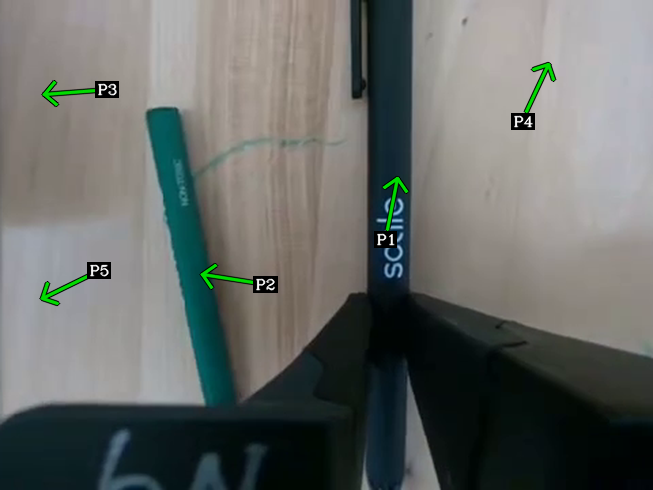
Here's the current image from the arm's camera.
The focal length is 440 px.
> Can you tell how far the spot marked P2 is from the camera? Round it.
about 0.11 metres
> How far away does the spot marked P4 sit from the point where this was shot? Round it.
about 0.09 metres
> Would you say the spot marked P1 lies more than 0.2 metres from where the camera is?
no
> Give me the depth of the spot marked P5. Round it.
about 0.12 metres
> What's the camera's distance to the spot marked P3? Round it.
about 0.11 metres
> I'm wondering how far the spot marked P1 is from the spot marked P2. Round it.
about 0.05 metres
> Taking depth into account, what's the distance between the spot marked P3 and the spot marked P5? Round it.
about 0.05 metres
